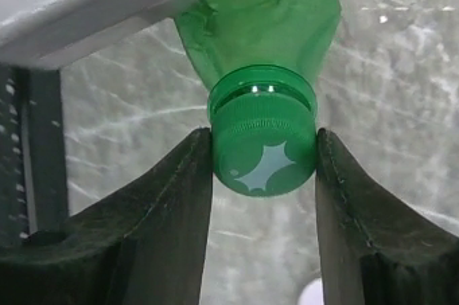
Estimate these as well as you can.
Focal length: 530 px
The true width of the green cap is 3 centimeters.
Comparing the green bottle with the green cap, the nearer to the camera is the green cap.
